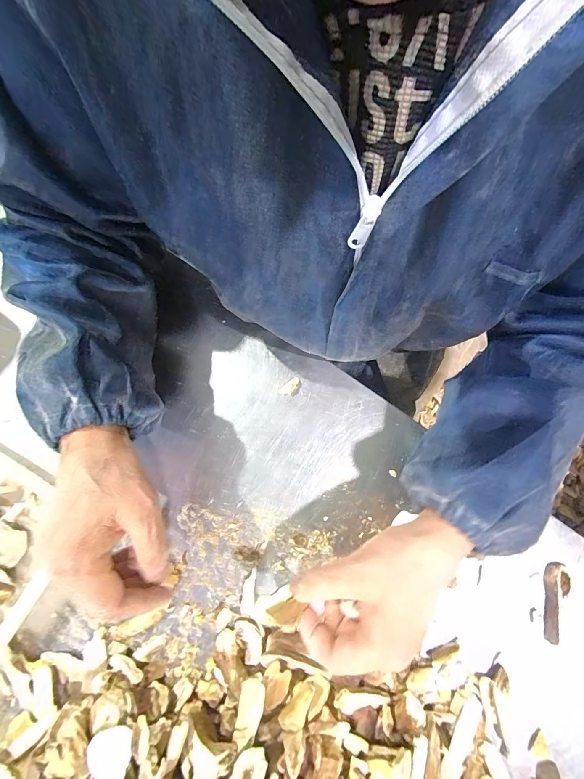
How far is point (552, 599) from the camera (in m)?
0.287
